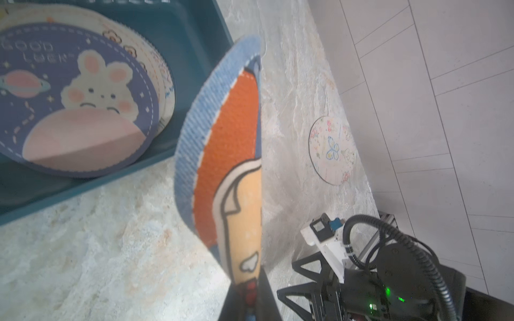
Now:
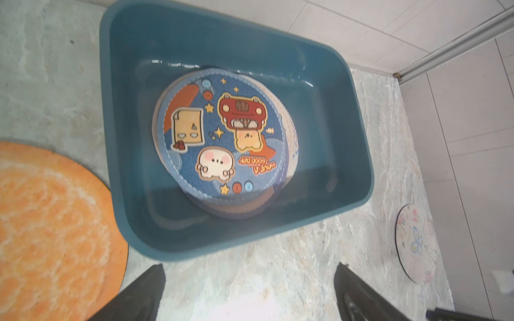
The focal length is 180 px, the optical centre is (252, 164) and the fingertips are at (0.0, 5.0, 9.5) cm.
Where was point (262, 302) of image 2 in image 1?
[165, 242]
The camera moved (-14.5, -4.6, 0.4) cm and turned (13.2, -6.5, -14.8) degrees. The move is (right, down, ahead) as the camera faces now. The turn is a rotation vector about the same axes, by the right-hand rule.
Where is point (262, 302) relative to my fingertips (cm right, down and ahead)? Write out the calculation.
Match in image 1: (165, 242)
Lens distortion: small
With the camera's turn undone = (165, 242) rotated by (-13.2, 6.5, 14.8) degrees = (157, 265)
Parallax in x = 157 - 262 = -105 px
Pixels from centre = 157 - 252 = -95 px
Depth = (focal length × move right - pixels from centre × move ahead) / parallax = (180 × (-14.5) - (-95) × 0.4) / (-105) = (-2610 - (-38)) / (-105) = -2572 / (-105) = 24.5 cm
Right of the camera ≈ 1.4 cm
Down from the camera ≈ 17.6 cm
From the fingertips = (right, down, depth) - fingertips = (1.4, 17.6, 24.5) - (0.0, 5.0, 9.5) = (1.4, 12.6, 15.0) cm
Between the fingers? no
